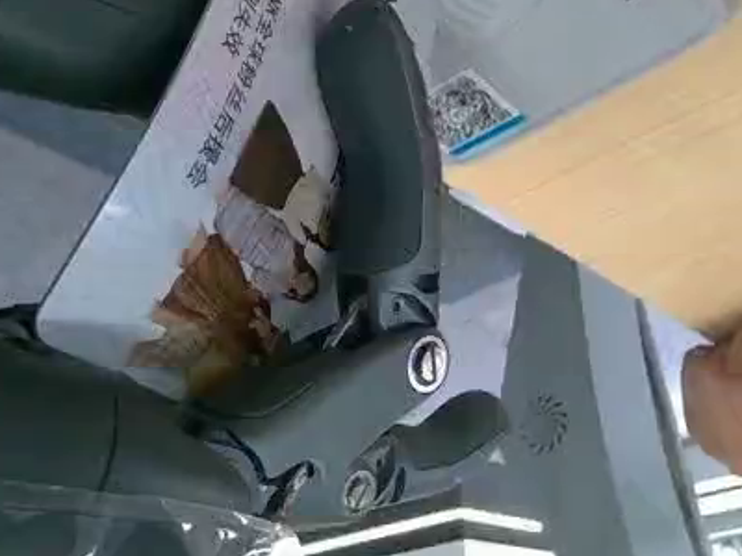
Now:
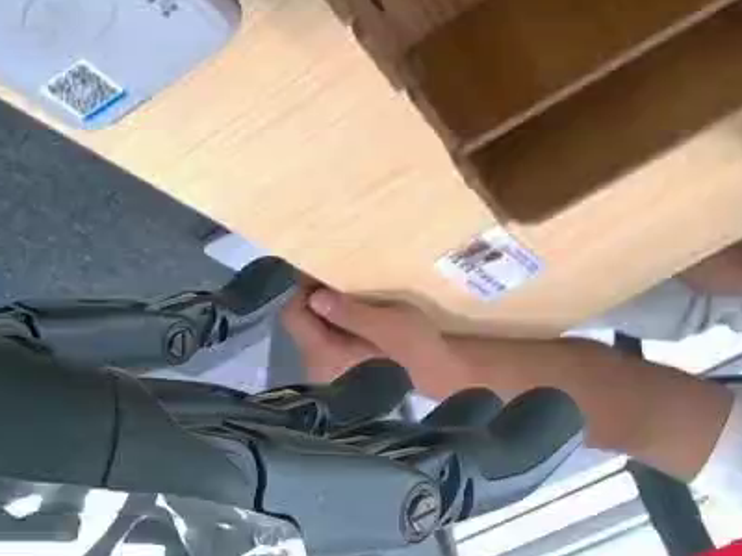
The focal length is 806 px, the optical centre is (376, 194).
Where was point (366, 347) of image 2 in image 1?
[727, 403]
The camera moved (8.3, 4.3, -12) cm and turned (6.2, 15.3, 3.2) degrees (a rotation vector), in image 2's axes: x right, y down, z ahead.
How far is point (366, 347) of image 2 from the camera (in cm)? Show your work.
Match in image 1: (727, 403)
Lens distortion: small
Corrected for the turn = (727, 403) rotated by (-6.2, -15.3, -3.2) degrees = (512, 466)
Shift in x = 512 - 366 = 146 px
Pixels from centre = 512 - 376 = 136 px
Depth = (focal length * move right - pixels from centre * move ahead) / shift = (806 * 8.3 - 136 * (-12)) / 146 = (6689.8 - (-1632)) / 146 = 8321.8 / 146 = 57.0 cm
